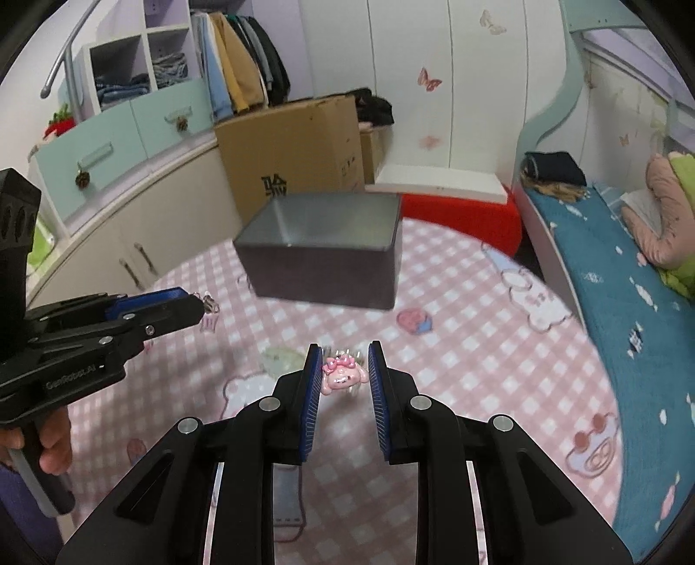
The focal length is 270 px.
> Which has the lower depth value, the spot at (325, 106) or the bow at (342, 377)?
A) the spot at (325, 106) B) the bow at (342, 377)
B
> Give an estimate of the distance between the red stool at (460, 213) and the spot at (526, 330).
A) 1083 mm B) 420 mm C) 675 mm D) 1739 mm
A
> Give me the range from the camera to the spot at (288, 172).
A) 106 mm B) 846 mm C) 423 mm D) 212 mm
B
> Quick one: depth of the red stool at (460, 213)?
A) 2328 mm B) 1133 mm
B
> Tell me the distance from the camera to the spot at (347, 513).
A) 124 mm B) 245 mm C) 63 mm D) 485 mm
A
> distance the spot at (325, 106) and the bow at (342, 377)
A) 810 mm B) 389 mm
A
> What distance is the spot at (279, 403) from the camera at?
A) 112 mm B) 171 mm C) 73 mm D) 262 mm
C
> Ranking the spot at (465, 326) and the spot at (363, 179) by distance from the camera, which comes out farther?
A) the spot at (363, 179) B) the spot at (465, 326)
A
